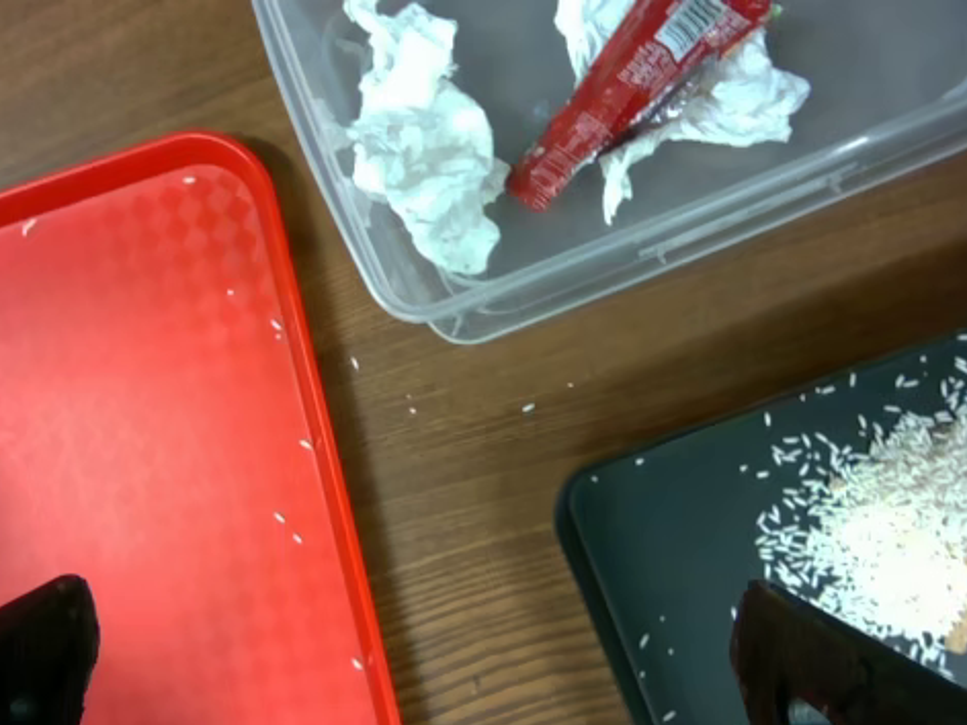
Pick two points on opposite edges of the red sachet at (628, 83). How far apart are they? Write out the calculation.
True span ≈ 3.8 cm
Edge pixels: (601, 51), (653, 112)
Span in pixels = √((653 − 601)² + (112 − 51)²) = 80 px
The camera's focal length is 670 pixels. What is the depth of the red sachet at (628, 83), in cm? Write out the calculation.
Distance = focal length × true span / span in pixels = 670 × 3.8 / 80 = 31.8 cm
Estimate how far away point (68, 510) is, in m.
0.36
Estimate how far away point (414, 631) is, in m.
0.33
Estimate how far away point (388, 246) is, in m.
0.32
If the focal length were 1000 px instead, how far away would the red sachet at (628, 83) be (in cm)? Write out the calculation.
Distance = focal length × true span / span in pixels = 1000 × 3.8 / 80 = 47.5 cm
